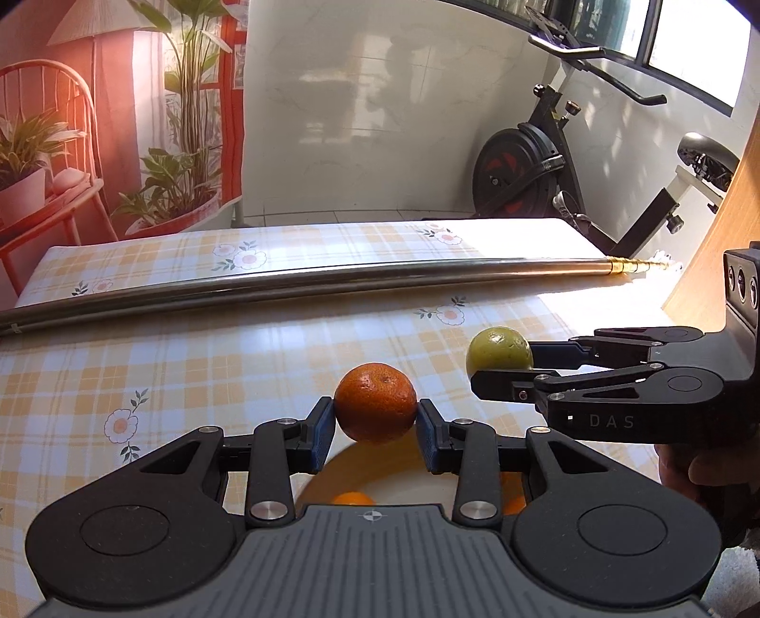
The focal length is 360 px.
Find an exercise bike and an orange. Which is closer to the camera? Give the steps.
Exercise bike: at (523, 177), depth ≈ 111.7 cm
Orange: at (375, 400), depth ≈ 13.8 cm
Comparison: 13.8 < 111.7
Closer to the camera: orange
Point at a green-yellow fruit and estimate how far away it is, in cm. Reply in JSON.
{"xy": [497, 346], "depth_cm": 20.9}
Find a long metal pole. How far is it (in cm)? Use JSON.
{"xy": [389, 275], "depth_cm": 36.1}
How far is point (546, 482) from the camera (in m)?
0.067
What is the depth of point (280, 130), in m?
1.156
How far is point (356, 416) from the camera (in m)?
0.138
